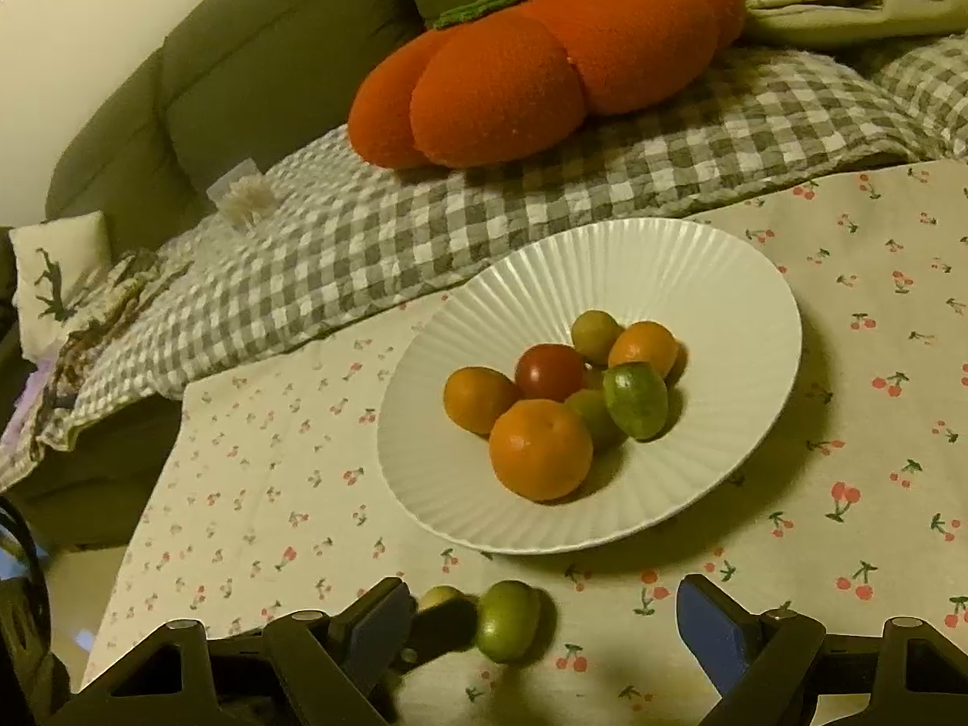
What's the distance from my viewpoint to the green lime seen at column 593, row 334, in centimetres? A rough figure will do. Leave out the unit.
29

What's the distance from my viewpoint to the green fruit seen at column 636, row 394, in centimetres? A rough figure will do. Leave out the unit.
24

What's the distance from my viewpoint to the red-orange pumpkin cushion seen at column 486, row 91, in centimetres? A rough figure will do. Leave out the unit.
33

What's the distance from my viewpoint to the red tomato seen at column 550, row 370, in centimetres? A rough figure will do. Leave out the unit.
28

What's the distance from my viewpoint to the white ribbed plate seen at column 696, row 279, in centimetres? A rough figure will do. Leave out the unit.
28

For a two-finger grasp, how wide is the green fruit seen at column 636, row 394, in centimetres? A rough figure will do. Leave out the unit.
3

